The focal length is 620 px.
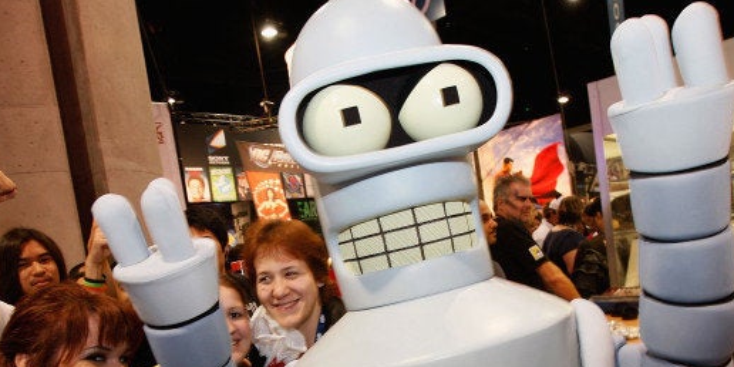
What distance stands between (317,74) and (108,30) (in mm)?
2445

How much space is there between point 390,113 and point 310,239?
2.85ft

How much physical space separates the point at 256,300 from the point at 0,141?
4.44ft

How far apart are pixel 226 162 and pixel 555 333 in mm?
7268

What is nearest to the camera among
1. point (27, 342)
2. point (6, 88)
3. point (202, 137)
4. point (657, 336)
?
point (657, 336)

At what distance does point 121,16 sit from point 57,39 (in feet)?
1.15

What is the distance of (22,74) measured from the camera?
276 centimetres

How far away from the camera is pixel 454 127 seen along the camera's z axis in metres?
1.08

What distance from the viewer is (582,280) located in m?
4.00

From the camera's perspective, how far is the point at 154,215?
1.00m

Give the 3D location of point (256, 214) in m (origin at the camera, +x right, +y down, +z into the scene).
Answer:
(-1.44, 0.40, 7.99)

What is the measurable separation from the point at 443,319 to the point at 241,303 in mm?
940

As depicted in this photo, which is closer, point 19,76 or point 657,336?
point 657,336

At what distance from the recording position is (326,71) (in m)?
1.08

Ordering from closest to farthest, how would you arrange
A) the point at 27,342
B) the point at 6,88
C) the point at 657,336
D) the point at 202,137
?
the point at 657,336 < the point at 27,342 < the point at 6,88 < the point at 202,137

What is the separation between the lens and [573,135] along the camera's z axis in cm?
1172

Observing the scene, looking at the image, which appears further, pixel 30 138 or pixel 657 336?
pixel 30 138

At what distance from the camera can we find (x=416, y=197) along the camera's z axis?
1095 mm

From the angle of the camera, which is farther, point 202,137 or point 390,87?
point 202,137

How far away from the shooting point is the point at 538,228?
515 centimetres

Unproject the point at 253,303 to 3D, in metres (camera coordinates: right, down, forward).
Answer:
(-0.46, 0.49, 2.47)

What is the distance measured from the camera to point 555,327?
103cm

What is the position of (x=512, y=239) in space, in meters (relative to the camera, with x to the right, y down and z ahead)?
(0.77, 0.30, 3.29)
